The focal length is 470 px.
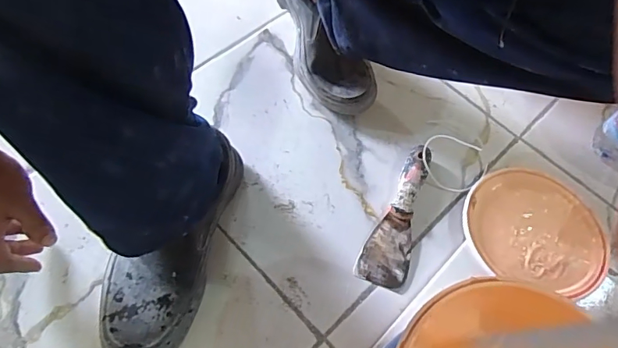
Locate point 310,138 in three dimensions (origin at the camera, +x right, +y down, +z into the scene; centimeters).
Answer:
(0.3, -5.0, 65.2)

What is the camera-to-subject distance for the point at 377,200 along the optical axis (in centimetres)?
60.8

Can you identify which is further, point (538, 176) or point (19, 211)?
point (538, 176)

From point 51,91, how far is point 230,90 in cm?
42.2

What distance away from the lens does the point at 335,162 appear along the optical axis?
63.4 centimetres

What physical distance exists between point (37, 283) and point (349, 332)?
0.364m

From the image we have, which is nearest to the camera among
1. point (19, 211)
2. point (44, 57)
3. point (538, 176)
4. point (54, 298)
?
point (44, 57)

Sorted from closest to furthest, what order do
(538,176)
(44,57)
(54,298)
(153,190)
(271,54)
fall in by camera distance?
1. (44,57)
2. (153,190)
3. (54,298)
4. (538,176)
5. (271,54)

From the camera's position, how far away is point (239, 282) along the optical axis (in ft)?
1.804

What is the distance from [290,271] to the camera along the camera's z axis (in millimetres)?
557

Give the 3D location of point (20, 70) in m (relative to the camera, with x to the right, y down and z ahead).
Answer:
(-0.153, -0.055, 0.247)

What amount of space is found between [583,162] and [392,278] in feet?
1.113

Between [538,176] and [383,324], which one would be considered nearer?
[383,324]

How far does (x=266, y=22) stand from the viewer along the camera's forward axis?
2.456ft

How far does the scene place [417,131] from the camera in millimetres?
669

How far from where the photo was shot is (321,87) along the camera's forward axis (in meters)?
0.654

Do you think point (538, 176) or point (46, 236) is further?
point (538, 176)

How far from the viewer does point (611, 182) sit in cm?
64.8

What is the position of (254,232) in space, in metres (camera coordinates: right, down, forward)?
(-0.067, 0.073, 0.578)

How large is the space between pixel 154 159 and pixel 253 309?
0.836 ft

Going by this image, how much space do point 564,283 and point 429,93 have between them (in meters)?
0.316

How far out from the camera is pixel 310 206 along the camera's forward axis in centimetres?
60.0

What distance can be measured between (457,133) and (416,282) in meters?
0.239
